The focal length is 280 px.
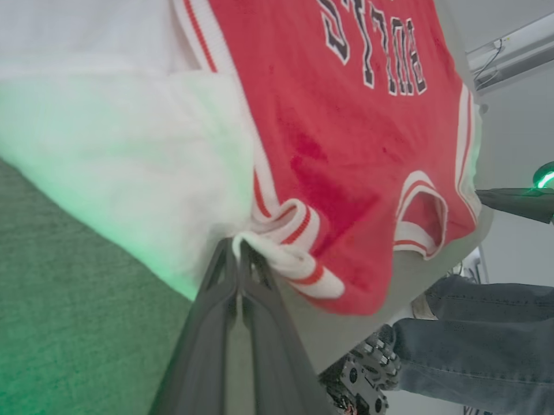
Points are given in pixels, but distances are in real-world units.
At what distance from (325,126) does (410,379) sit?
64.8 cm

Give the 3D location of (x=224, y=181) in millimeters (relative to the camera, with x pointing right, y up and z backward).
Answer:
(-20, 10, -108)

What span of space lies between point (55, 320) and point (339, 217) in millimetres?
130

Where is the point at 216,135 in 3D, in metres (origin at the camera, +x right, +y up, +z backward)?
(-0.023, 0.027, -0.107)

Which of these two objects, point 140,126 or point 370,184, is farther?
point 370,184

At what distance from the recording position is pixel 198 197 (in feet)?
0.33

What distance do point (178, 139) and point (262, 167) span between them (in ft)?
0.12

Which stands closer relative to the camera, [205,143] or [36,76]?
[36,76]

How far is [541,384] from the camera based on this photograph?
1.524 ft

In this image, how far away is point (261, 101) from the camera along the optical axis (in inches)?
4.99

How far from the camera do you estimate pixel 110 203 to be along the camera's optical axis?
84 millimetres

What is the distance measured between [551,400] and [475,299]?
0.34 meters

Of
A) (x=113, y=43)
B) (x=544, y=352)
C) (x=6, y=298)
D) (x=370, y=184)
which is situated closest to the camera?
(x=6, y=298)

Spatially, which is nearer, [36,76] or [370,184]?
[36,76]

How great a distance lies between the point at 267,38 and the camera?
13.2 cm

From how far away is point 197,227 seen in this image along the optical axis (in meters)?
0.10

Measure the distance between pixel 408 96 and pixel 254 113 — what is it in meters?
0.18

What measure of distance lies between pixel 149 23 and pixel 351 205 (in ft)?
0.40

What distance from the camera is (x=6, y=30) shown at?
0.07 meters

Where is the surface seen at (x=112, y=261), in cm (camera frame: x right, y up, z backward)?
(-5.3, -1.7, -8.4)

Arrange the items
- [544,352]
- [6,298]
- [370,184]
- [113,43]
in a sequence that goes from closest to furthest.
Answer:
[6,298], [113,43], [370,184], [544,352]

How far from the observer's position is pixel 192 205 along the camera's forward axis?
3.94 inches

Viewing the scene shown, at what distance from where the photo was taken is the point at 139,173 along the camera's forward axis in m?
0.09
